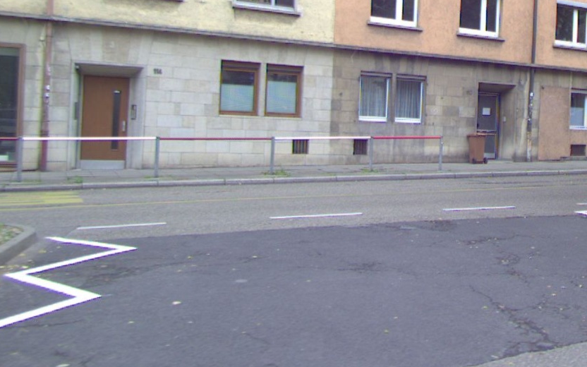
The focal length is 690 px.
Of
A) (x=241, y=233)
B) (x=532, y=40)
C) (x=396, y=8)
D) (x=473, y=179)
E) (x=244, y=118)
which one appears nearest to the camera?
(x=241, y=233)

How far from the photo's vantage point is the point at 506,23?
21.4 m

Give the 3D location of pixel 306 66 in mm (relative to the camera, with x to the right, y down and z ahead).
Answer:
(364, -3077, 19166)

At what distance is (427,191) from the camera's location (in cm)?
1329

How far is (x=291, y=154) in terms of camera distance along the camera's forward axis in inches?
760

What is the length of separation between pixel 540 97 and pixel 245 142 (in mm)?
10202

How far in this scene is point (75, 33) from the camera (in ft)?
56.3

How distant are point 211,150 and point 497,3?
33.4 feet

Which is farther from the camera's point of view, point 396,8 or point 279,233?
point 396,8

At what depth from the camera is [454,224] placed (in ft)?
30.1

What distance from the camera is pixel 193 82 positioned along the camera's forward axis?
18211 millimetres

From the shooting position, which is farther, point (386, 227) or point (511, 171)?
point (511, 171)

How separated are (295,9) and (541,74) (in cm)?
885

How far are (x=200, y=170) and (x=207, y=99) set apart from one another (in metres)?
2.52

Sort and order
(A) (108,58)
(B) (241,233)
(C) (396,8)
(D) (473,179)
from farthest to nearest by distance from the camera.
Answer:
1. (C) (396,8)
2. (A) (108,58)
3. (D) (473,179)
4. (B) (241,233)

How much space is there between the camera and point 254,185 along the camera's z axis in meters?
14.6

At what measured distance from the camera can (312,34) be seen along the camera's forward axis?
62.8ft

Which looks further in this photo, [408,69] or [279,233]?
[408,69]

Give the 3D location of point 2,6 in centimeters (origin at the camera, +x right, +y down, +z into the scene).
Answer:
(-633, -380, 1661)

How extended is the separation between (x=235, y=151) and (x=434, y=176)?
17.5 feet

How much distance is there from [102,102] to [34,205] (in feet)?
21.9

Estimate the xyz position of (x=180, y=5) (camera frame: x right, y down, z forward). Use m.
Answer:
(-2.76, -4.30, 17.91)

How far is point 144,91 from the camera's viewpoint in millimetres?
17852
